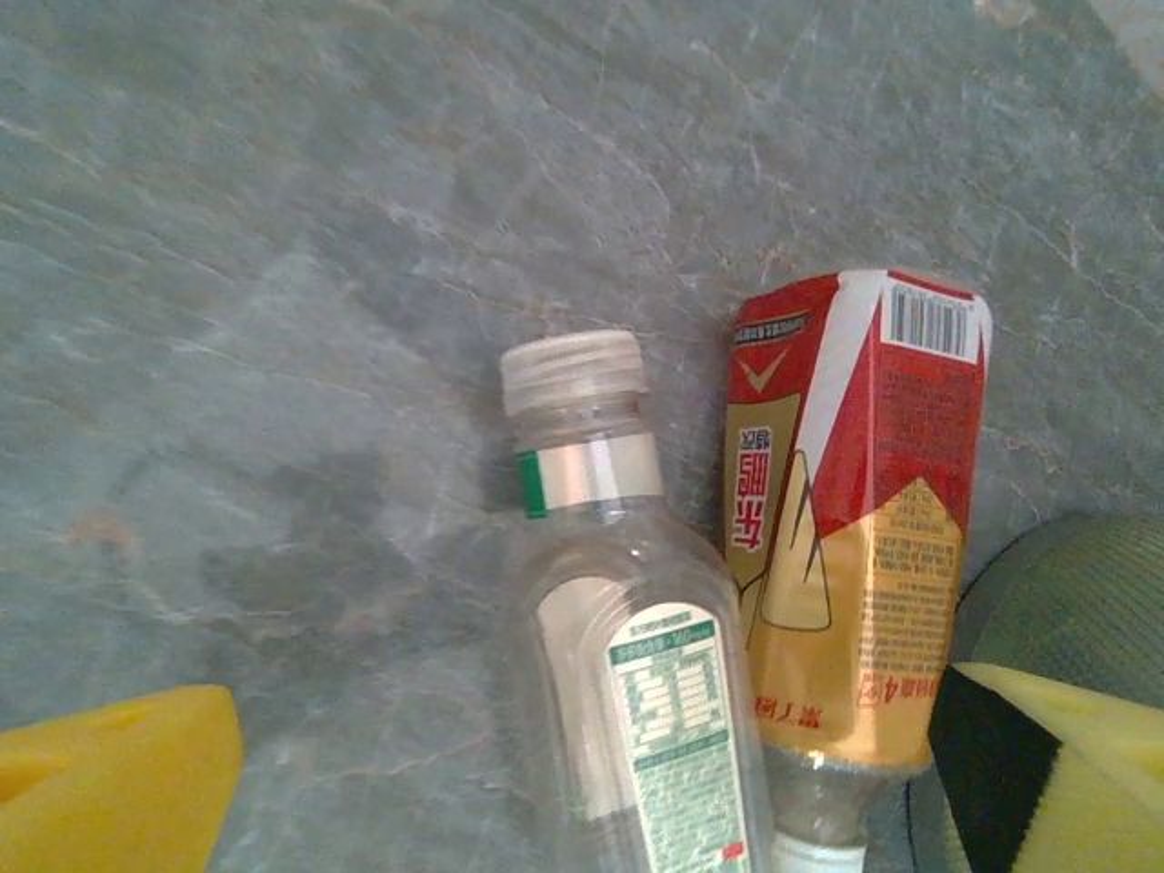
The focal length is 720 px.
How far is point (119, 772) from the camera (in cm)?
7.2
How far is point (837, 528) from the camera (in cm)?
19.5
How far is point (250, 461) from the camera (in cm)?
20.3
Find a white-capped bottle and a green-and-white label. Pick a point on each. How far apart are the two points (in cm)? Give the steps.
White-capped bottle: at (632, 692), depth ≈ 17.4 cm
Green-and-white label: at (664, 655), depth ≈ 17.6 cm
Gap across the image ≈ 1.2 cm
Depth gap = 17.6 − 17.4 = 0.2 cm
Straight-line distance = √(gap across the image² + depth gap²) = √(1.2² + 0.2²) = 1.2 cm
